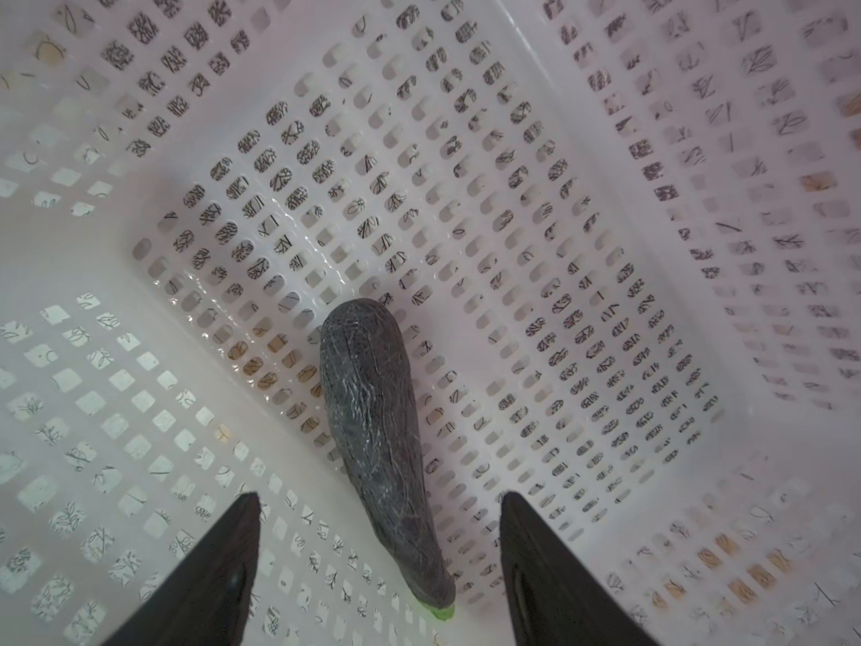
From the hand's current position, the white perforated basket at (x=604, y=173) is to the right.
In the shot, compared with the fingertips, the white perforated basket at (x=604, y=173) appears higher.
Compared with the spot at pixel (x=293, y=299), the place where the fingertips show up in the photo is lower.
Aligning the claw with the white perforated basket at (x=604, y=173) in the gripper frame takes 4.2 in right and 2.4 in up.
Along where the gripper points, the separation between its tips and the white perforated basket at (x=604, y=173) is 4.5 in.
